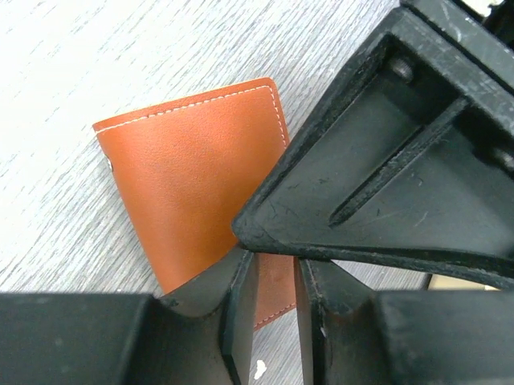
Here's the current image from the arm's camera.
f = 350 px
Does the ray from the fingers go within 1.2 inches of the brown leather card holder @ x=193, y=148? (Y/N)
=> N.
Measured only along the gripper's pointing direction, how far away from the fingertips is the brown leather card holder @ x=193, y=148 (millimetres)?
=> 17 millimetres in the pointing direction.
